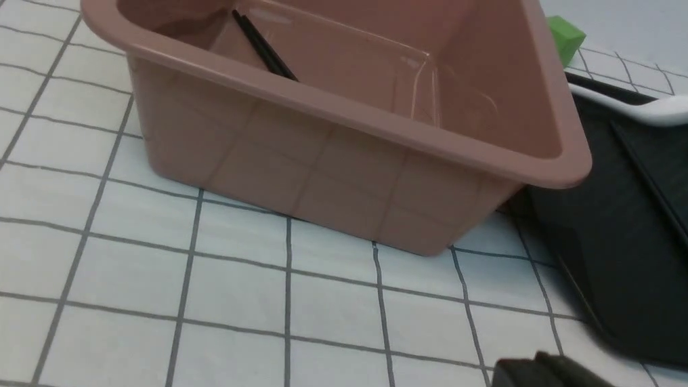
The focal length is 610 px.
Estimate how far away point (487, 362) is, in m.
0.294
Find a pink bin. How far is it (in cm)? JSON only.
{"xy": [346, 169], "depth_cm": 28.1}
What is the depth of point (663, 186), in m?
0.449
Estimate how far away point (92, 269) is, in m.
0.270
